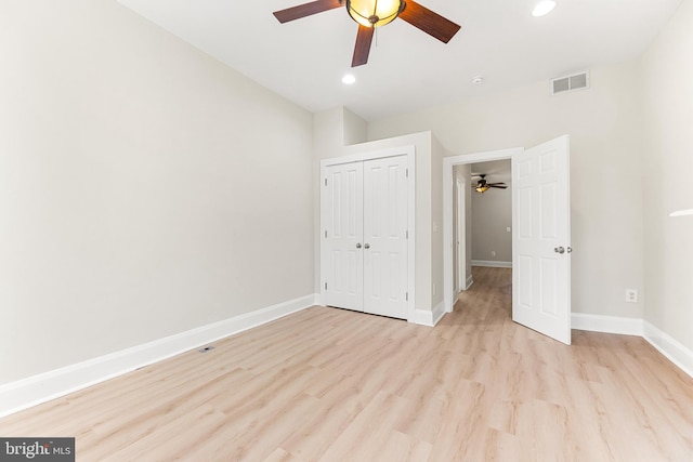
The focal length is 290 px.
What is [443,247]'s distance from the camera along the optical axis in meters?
4.02

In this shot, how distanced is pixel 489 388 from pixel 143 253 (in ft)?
9.74

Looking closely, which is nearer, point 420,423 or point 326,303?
point 420,423

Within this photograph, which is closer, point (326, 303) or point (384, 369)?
point (384, 369)

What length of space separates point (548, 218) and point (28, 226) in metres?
4.44

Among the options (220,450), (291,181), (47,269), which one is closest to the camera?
(220,450)

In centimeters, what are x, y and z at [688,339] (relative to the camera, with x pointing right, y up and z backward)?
(275, -87, -231)

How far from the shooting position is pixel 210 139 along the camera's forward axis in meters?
3.01

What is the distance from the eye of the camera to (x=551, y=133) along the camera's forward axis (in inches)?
136

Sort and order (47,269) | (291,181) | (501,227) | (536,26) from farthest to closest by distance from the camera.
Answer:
(501,227) → (291,181) → (536,26) → (47,269)

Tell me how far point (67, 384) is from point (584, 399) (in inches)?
140

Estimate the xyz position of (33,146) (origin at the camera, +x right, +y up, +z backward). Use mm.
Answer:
(-2095, 564, -1921)

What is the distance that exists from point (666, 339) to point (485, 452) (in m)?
2.48

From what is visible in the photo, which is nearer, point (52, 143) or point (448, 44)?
point (52, 143)

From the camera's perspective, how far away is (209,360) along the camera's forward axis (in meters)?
2.55

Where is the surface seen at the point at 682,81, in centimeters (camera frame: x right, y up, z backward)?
(279, 124, -238)

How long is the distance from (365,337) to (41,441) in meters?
2.43

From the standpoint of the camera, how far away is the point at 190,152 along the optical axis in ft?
9.28

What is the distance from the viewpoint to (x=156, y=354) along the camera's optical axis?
253cm

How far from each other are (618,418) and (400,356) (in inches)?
57.6

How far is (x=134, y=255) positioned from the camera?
2.42 metres

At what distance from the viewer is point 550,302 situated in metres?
3.06

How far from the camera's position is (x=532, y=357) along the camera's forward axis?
2.60 m
